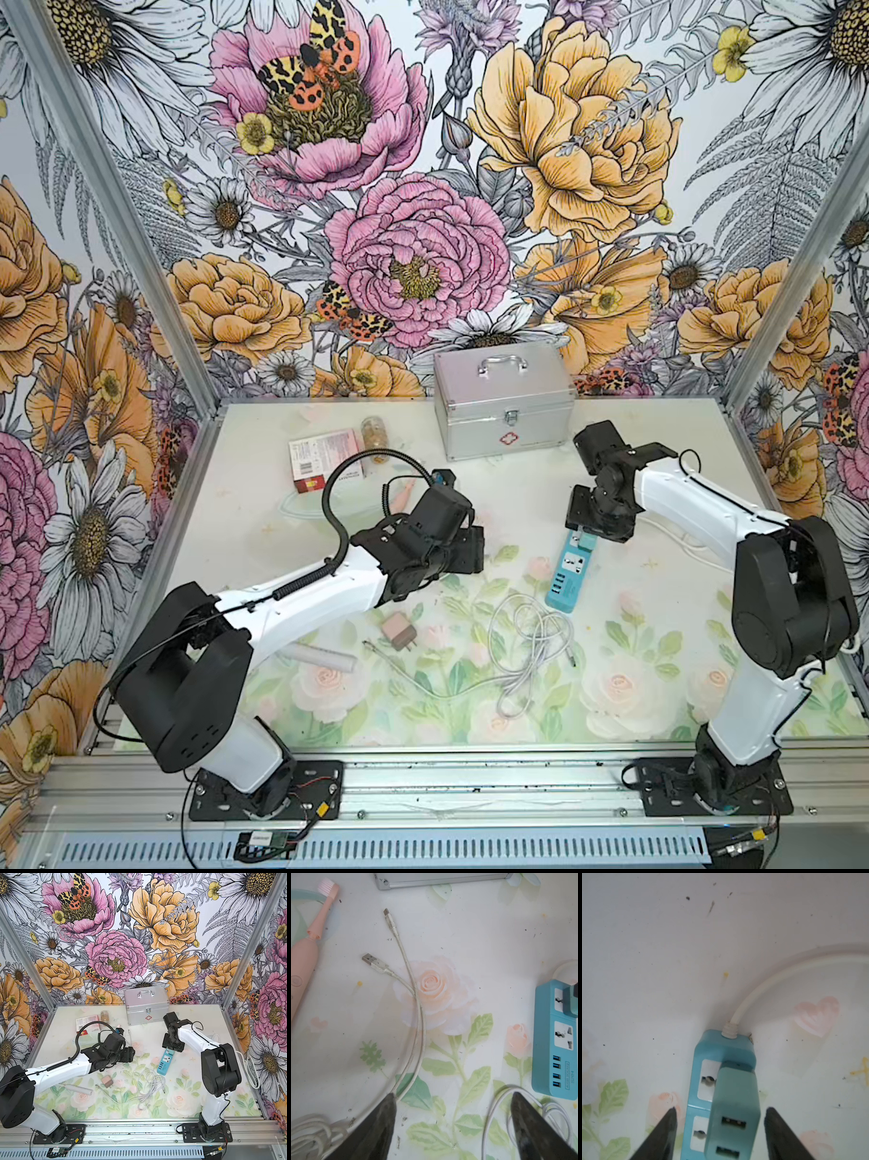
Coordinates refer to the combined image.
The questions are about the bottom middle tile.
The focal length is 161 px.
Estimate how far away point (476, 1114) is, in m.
0.205
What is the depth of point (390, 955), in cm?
22.1
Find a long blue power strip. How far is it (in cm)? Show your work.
Position in the image: (551, 1072)
Edge pixels: (555, 980), (555, 1096)
Span in the image = 1096 − 980 = 116 px
Actual span ≈ 15.9 cm
Depth = focal length × actual span ÷ span in the image = 161 × 15.9 ÷ 116 = 22.1 cm
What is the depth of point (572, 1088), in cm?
21.9
